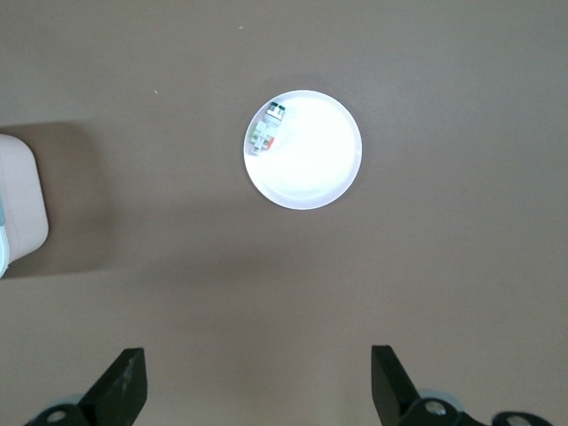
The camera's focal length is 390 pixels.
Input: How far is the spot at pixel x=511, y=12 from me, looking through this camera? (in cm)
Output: Approx. 56.9 centimeters
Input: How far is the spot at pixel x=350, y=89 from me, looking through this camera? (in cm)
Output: Approx. 59.8 centimeters
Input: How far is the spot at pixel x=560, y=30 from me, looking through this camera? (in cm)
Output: Approx. 57.0 centimeters
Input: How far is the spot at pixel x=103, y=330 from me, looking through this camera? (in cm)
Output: Approx. 68.5 centimeters
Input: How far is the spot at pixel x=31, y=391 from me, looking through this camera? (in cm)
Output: Approx. 71.2 centimeters
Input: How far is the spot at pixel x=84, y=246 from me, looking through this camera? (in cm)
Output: Approx. 66.0 centimeters
